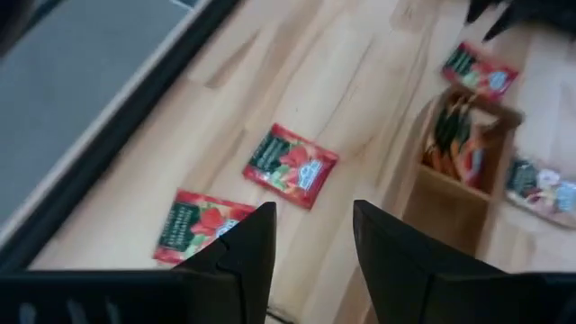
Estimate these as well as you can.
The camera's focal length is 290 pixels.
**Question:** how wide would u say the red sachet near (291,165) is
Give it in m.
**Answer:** Roughly 0.07 meters.

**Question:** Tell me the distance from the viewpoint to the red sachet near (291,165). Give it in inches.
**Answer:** Roughly 11 inches.

